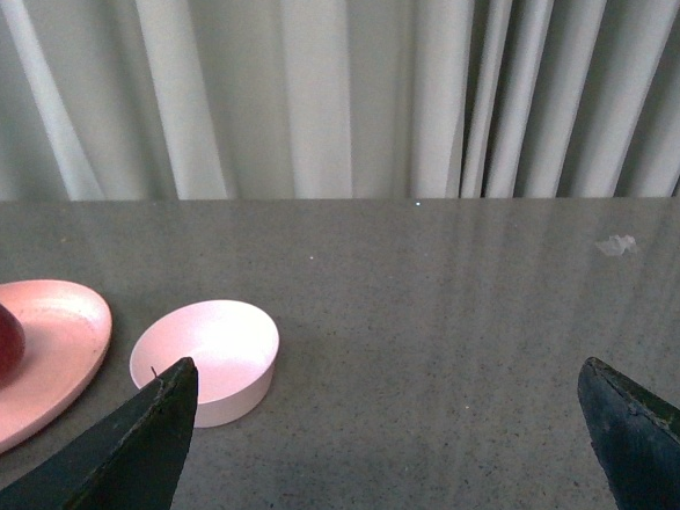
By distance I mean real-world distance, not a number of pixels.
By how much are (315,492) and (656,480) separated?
0.282m

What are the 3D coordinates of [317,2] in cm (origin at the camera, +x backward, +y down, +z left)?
(-57.6, -31.1, 2.7)

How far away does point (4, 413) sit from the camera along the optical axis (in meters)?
0.376

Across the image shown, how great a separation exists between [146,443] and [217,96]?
649 millimetres

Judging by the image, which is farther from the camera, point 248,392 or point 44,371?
point 44,371

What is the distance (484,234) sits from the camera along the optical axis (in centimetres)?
63.2

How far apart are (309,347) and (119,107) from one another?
1.562 feet

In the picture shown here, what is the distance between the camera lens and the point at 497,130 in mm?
656

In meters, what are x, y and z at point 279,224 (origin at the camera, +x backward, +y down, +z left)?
(-0.665, -0.044, 0.086)

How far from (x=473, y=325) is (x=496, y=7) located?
379 millimetres

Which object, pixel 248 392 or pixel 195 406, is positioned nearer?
pixel 195 406

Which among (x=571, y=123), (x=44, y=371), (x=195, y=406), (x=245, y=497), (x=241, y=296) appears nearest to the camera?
(x=195, y=406)

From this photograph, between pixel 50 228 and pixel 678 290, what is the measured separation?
81.4cm

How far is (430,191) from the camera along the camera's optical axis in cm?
70.8

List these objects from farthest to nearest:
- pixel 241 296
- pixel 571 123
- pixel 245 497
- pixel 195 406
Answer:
pixel 571 123 > pixel 241 296 > pixel 245 497 > pixel 195 406

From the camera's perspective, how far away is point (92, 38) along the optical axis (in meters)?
0.615

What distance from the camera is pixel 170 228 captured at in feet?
2.143

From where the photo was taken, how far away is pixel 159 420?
82 mm

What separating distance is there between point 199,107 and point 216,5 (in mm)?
131

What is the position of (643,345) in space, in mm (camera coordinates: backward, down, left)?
(-436, 88, -295)

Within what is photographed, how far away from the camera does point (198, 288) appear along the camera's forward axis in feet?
1.743

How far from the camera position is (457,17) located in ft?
1.827

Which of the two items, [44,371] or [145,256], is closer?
[44,371]
